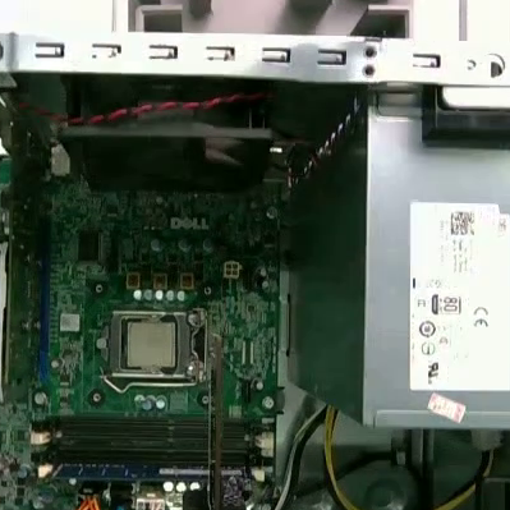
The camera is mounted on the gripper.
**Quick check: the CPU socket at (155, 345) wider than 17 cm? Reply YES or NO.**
NO

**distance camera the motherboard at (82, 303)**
35.1 cm

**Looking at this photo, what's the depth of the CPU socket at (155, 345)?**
34.5 cm

